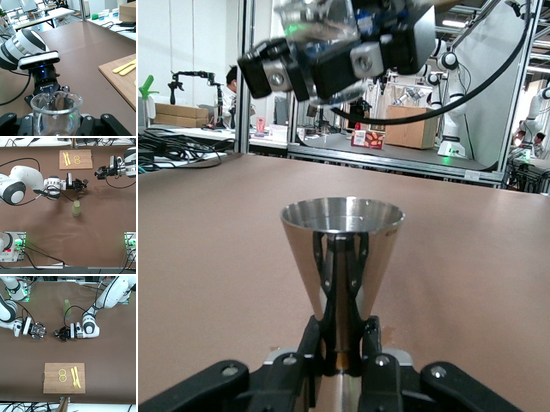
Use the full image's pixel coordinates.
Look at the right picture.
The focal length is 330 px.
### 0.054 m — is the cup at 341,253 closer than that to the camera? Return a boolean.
False

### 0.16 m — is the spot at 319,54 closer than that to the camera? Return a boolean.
False

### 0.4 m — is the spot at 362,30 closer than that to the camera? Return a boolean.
True

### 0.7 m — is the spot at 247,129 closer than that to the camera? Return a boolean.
False

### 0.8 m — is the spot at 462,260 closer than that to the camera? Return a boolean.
True

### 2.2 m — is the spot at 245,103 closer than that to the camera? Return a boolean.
True

